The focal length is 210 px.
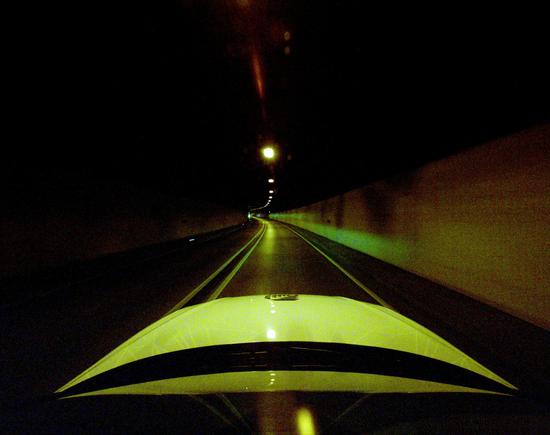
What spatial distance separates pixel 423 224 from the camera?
481cm

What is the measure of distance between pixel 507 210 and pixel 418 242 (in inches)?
79.6

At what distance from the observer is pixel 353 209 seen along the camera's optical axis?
30.3 feet

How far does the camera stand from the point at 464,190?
3764mm

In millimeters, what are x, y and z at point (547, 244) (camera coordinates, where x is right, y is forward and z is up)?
(3356, 2568, -344)

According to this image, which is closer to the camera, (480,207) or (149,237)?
(480,207)

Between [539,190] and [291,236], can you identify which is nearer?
[539,190]

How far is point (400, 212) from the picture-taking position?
5.71 metres

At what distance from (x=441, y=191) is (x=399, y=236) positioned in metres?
1.84

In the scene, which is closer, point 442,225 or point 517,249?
point 517,249

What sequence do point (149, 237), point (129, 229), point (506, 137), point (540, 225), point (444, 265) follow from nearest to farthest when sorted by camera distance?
point (540, 225)
point (506, 137)
point (444, 265)
point (129, 229)
point (149, 237)

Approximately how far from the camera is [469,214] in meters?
3.65

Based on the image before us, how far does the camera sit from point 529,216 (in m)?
2.76

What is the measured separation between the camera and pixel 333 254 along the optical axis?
8247mm

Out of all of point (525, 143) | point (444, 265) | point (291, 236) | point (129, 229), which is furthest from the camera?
point (291, 236)

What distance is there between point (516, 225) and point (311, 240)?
1047cm

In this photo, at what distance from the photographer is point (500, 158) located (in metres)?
3.15

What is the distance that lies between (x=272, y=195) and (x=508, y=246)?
3154 cm

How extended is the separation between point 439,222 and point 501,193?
4.23 ft

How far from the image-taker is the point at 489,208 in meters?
3.29

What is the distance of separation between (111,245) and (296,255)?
22.9 feet

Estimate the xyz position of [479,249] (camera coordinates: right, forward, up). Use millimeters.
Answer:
(3373, 3466, -547)

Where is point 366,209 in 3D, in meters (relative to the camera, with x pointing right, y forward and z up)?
(3.37, 7.87, 0.27)
